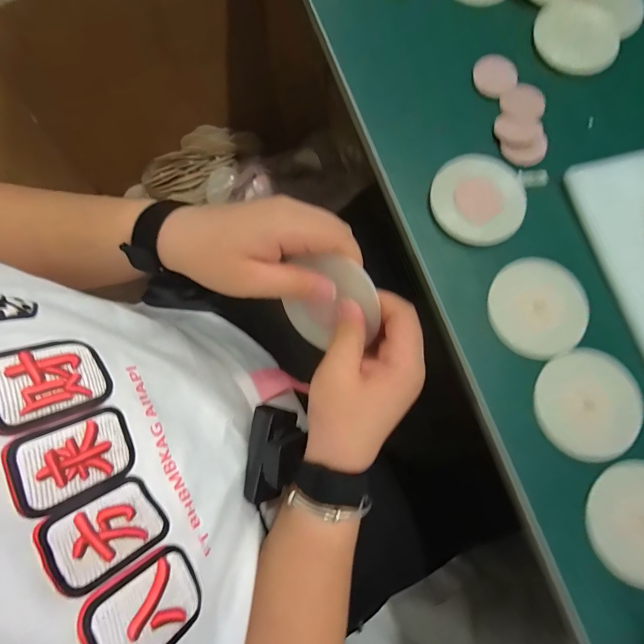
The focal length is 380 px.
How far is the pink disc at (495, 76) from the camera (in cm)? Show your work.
Edge pixels: (472, 76), (517, 76)
Physical size ≈ 4.7 cm
Size in the image = 517 − 472 = 45 px
Distance from the camera = focal length × physical size / size in the image = 380 × 4.7 / 45 = 39.7 cm
